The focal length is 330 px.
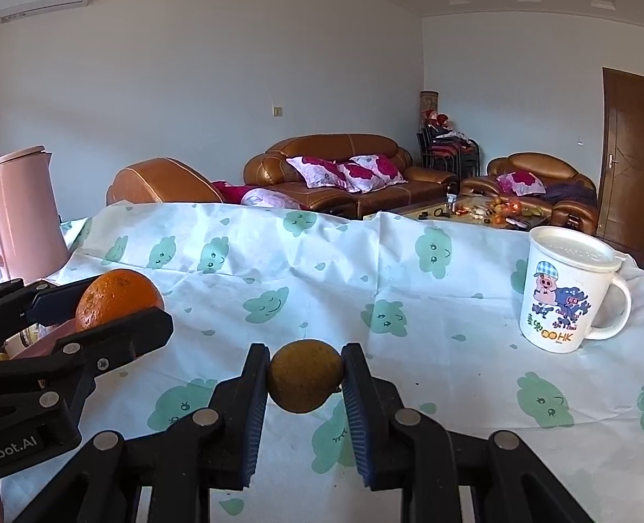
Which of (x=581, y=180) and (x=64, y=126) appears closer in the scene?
(x=64, y=126)

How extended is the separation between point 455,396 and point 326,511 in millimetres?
125

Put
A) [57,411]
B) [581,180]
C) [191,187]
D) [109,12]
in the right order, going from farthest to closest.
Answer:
1. [581,180]
2. [109,12]
3. [191,187]
4. [57,411]

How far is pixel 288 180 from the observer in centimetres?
258.2

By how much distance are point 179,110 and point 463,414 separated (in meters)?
2.711

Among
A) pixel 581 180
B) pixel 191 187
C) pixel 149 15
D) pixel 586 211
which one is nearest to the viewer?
pixel 191 187

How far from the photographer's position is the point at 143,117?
6.831ft

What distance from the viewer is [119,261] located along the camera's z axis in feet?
1.477

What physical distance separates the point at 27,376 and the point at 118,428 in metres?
0.137

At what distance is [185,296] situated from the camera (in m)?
0.350

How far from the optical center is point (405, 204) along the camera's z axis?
2.795 metres

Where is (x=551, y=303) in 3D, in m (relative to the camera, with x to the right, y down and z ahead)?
(0.200, 0.035, 0.237)

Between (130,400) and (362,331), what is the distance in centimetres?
20.2

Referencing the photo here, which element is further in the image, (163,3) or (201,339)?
(163,3)

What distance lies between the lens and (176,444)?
0.208 feet

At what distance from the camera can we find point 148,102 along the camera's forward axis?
2.068 m

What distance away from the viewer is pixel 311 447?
17.8 cm

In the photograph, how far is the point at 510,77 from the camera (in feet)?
10.591

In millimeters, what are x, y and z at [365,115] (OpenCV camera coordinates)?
(513, -1683, 3572)

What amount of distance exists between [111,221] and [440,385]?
1.791ft

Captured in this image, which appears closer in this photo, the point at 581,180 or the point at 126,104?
the point at 126,104

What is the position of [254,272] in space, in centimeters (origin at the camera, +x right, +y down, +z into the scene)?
(-8.4, 1.3, 40.8)

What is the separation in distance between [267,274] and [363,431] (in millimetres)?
339
